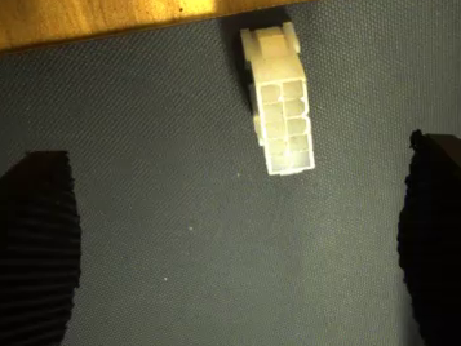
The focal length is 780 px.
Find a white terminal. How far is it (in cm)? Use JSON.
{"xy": [270, 49], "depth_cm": 17.6}
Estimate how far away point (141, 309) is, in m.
0.235
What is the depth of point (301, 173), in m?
0.214
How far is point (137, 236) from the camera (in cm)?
22.2
